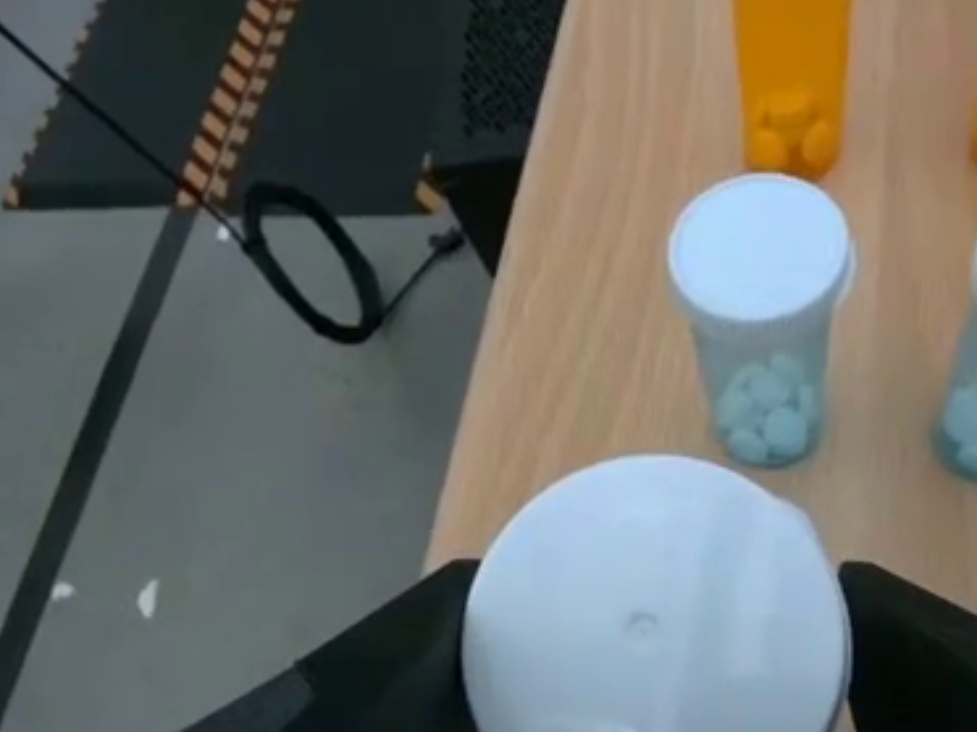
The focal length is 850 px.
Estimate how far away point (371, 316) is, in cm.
141.5
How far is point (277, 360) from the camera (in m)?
1.47
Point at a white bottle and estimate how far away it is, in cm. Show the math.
Location: (655, 651)
Opposite edges: (464, 655), (846, 684)
Apparent size = sqrt((846 - 464)**2 + (684 - 655)**2) = 383 px
Physical size ~ 3.7 cm
Distance = focal length * physical size / apparent size = 850 * 3.7 / 383 = 8.2 cm
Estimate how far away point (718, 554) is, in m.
0.09
